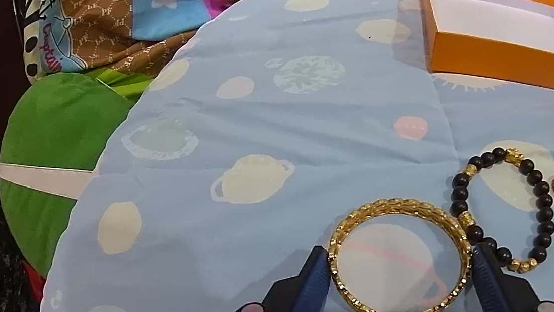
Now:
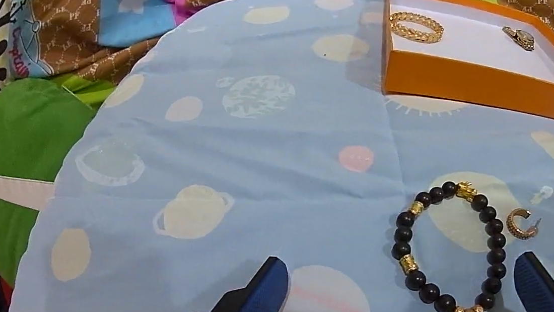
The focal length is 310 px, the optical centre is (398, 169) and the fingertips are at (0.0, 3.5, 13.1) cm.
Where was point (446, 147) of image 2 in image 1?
[494, 118]
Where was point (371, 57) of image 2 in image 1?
[414, 39]
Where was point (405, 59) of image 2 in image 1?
[449, 40]
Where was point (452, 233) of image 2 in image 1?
[504, 194]
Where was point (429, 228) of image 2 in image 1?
[483, 189]
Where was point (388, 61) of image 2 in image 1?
[433, 42]
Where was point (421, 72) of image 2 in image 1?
[465, 52]
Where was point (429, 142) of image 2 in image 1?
[476, 114]
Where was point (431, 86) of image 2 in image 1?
[474, 65]
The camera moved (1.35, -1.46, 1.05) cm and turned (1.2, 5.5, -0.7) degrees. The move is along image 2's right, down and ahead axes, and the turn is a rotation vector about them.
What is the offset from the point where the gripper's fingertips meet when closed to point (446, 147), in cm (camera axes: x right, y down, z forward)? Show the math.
Same point in image 1: (494, 118)
Lens distortion: too large to triangulate
Depth by eye ~ 18.7 cm
Right of the camera = (x - centre x) * depth / focal length = (446 - 398) * 18.7 / 310 = 2.9 cm
Down from the camera = (y - centre y) * depth / focal length = (147 - 169) * 18.7 / 310 = -1.3 cm
Offset = (right, down, depth) - fingertips = (2.9, -1.3, 18.7) - (0.0, 3.5, 13.1) = (2.9, -4.8, 5.6) cm
Would the fingertips close on that exact spot? no
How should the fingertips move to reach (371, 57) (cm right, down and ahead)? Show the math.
Same point in image 1: (414, 39)
Lens distortion: too large to triangulate
Depth by eye ~ 24.7 cm
Right of the camera ~ -2.2 cm
Down from the camera ~ -9.4 cm
Offset = (right, down, depth) - fingertips = (-2.2, -9.4, 24.7) - (0.0, 3.5, 13.1) = (-2.2, -12.9, 11.6) cm
Would the fingertips close on that exact spot? no
